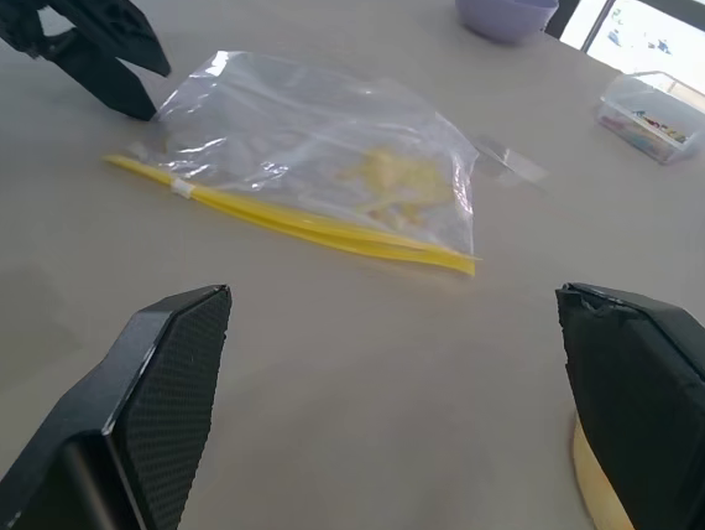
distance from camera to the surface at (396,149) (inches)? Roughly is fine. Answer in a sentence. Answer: In this image, the depth of the surface at (396,149) is roughly 14 in.
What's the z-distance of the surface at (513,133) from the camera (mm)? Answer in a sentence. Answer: Along the camera's viewing axis, the surface at (513,133) is 443 mm out.
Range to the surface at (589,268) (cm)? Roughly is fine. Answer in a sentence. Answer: In this image, the depth of the surface at (589,268) is roughly 32 cm.
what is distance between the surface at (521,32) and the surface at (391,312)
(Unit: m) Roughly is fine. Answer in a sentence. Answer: The segment joining the surface at (521,32) and the surface at (391,312) has a length of 0.48 m.
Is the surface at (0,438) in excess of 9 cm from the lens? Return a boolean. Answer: True
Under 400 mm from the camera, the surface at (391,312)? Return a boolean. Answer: True
